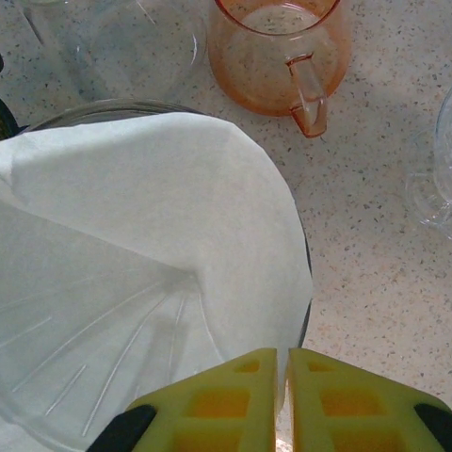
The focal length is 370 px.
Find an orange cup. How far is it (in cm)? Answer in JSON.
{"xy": [279, 54], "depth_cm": 20.7}
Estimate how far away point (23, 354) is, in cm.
11.5
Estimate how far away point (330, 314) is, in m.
0.27
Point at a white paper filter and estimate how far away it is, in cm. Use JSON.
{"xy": [140, 259], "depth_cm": 14.6}
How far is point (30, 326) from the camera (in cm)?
11.8
